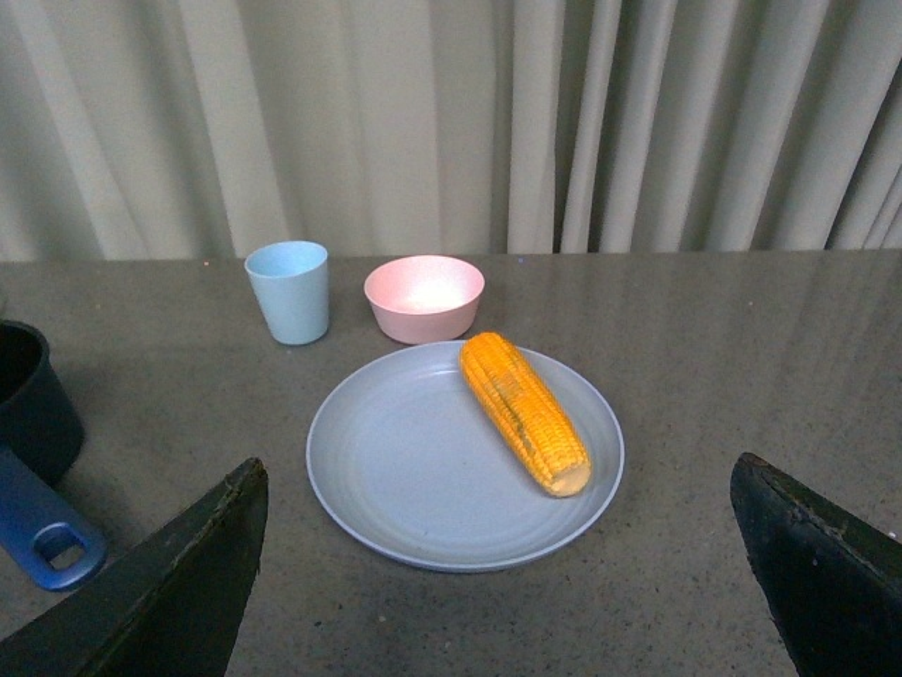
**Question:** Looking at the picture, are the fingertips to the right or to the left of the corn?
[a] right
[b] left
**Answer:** [b] left

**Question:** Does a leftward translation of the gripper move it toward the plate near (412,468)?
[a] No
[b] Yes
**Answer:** [b] Yes

